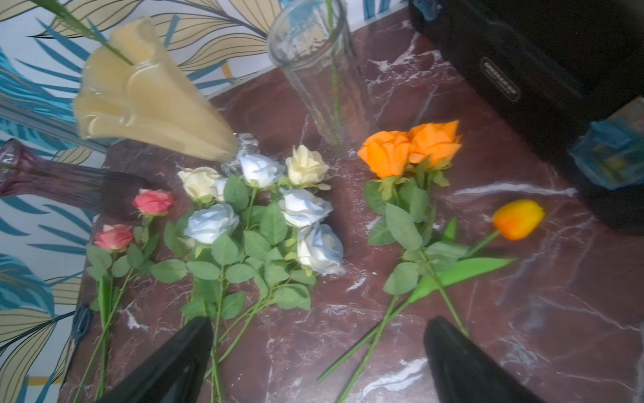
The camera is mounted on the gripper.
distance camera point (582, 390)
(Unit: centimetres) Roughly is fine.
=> 22 centimetres
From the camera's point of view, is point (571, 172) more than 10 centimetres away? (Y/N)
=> Y
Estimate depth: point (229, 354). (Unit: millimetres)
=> 372 millimetres
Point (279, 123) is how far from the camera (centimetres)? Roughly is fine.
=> 45 centimetres
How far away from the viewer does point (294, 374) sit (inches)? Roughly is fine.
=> 13 inches
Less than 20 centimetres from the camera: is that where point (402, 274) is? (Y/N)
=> N
